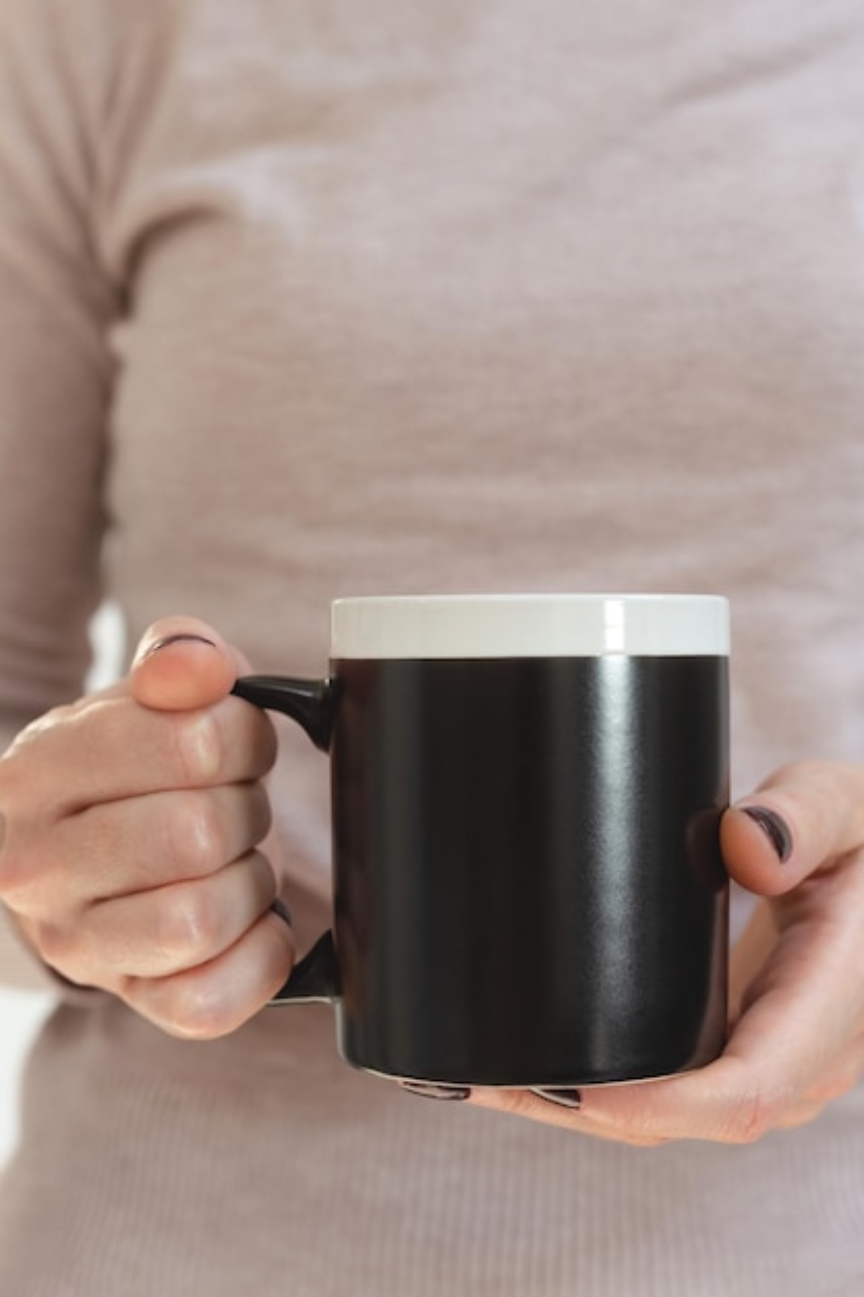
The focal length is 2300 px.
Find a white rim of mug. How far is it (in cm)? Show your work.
Location: (529, 624)
Edges: (334, 628), (728, 624)
Size in pixels = sqrt((728 - 334)**2 + (628 - 624)**2) = 394 px
Physical size ~ 7.8 cm
Depth = focal length * physical size / size in pixels = 2300 * 7.8 / 394 = 45.5 cm
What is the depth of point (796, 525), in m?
0.62
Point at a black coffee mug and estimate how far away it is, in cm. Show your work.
Location: (521, 836)
Edges: (512, 595), (529, 1084)
Size in pixels = sqrt((529 - 512)**2 + (1084 - 595)**2) = 489 px
Physical size ~ 9.8 cm
Depth = focal length * physical size / size in pixels = 2300 * 9.8 / 489 = 46.1 cm
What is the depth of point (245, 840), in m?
0.51
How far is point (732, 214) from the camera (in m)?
0.63
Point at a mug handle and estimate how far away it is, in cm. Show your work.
Location: (320, 730)
Edges: (291, 676), (315, 999)
Size in pixels = sqrt((315 - 291)**2 + (999 - 676)**2) = 324 px
Physical size ~ 6.9 cm
Depth = focal length * physical size / size in pixels = 2300 * 6.9 / 324 = 49.0 cm
